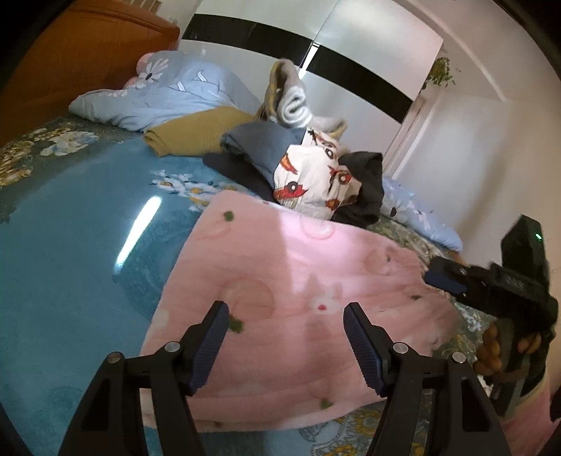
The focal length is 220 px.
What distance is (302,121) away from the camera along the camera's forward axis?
439 millimetres

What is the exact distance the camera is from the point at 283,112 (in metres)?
0.42

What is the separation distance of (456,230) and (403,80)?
1667mm

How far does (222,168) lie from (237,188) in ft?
0.25

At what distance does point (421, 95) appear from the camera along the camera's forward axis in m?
2.28

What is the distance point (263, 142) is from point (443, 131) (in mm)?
3235

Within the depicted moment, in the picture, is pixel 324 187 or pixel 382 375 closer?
pixel 382 375

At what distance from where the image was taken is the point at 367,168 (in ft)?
1.44

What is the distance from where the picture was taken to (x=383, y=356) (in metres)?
0.07

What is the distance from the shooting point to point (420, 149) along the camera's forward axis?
8.450ft

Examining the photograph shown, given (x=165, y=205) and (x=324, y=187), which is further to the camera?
(x=324, y=187)

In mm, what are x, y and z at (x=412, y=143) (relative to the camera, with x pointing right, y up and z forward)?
(2080, 1658, 2722)

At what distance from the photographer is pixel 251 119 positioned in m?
0.51

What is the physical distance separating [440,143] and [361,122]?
5.590ft

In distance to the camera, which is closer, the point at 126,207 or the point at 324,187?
the point at 126,207

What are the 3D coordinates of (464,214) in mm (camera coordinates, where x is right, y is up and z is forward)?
(2016, 360, 1749)

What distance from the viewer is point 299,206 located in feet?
1.19

